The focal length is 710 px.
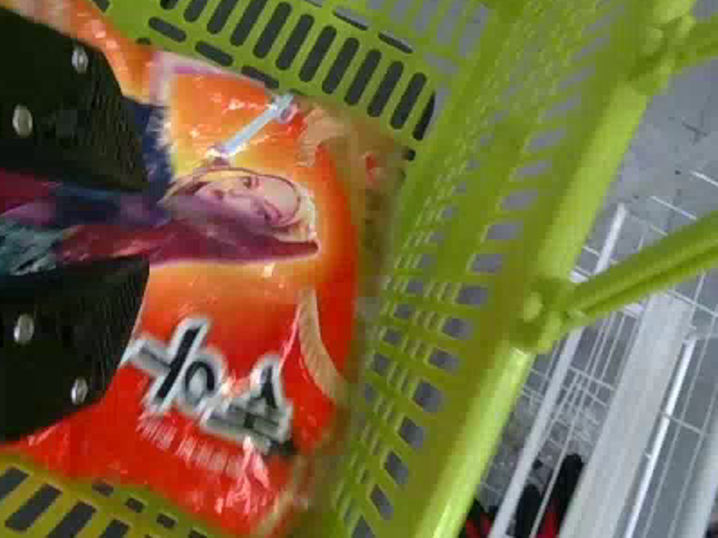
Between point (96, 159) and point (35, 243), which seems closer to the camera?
point (96, 159)

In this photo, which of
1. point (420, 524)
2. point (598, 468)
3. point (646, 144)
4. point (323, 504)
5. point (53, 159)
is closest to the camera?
point (53, 159)

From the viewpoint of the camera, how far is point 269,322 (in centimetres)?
23.6

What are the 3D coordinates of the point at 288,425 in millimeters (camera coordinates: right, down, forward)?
(-23, 51, 238)

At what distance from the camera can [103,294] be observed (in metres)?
0.152

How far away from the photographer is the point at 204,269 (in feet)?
0.757

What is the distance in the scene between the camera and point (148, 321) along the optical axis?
22.3 centimetres

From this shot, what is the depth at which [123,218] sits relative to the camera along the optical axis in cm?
23.1

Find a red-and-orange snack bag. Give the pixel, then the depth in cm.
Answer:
(227, 306), 23.1 cm

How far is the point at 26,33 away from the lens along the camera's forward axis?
132 mm

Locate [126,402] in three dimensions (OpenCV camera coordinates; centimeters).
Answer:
(-7.1, 4.1, 22.3)

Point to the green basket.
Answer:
[596, 200]

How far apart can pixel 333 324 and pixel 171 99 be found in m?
0.095

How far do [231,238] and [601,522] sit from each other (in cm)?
53.6

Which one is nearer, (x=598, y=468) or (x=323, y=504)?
(x=323, y=504)

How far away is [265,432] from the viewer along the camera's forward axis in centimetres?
23.5

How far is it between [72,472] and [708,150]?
1.718ft

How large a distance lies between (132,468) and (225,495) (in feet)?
0.099

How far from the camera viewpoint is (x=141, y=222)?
0.231 meters
